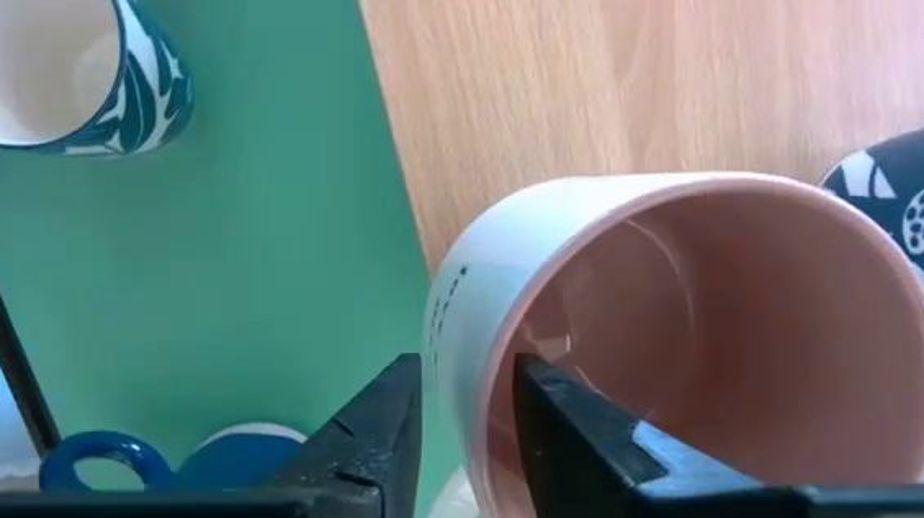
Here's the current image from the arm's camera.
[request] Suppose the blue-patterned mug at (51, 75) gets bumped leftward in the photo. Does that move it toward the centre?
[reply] no
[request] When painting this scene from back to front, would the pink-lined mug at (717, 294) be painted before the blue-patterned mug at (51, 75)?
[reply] no
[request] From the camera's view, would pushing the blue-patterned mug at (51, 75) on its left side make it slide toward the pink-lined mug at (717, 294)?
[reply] yes
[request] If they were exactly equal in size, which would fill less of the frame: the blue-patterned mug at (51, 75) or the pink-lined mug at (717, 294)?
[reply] the blue-patterned mug
